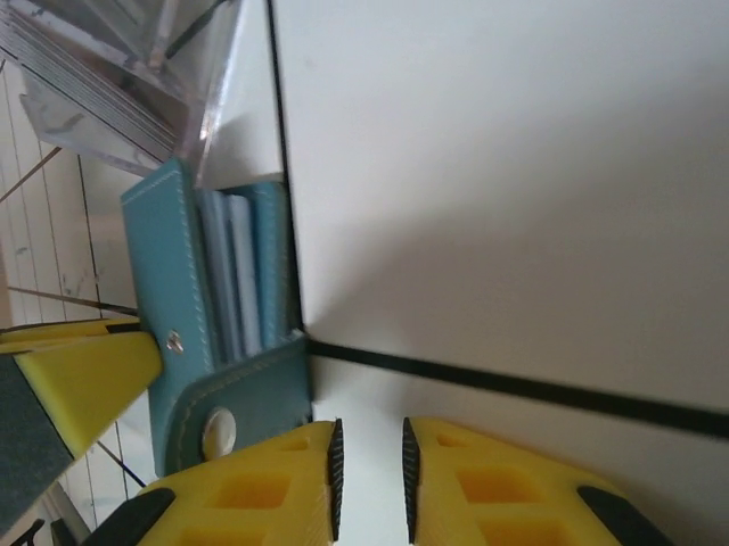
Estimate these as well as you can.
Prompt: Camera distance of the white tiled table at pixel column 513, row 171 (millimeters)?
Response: Roughly 74 millimeters.

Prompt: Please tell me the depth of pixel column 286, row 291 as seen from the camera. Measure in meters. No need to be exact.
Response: Roughly 0.12 meters.

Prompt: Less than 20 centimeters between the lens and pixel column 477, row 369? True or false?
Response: True.

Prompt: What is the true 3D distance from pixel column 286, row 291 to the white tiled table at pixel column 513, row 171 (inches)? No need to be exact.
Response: Roughly 3 inches.

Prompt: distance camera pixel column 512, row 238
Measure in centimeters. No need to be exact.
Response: Roughly 8 centimeters.

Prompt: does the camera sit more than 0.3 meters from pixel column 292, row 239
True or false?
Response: False.

